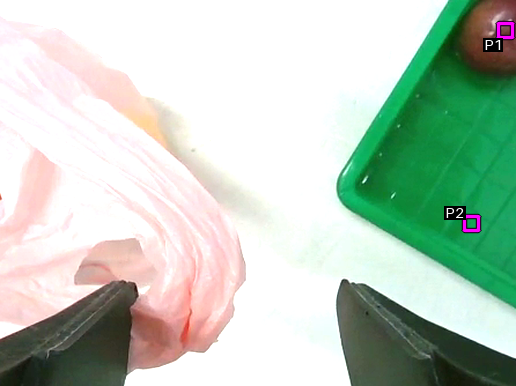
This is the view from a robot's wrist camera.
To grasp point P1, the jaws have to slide right.
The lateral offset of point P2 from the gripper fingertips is 7.5 inches right.
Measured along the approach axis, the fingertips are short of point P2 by 6.0 inches.
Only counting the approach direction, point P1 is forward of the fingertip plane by 8.2 inches.
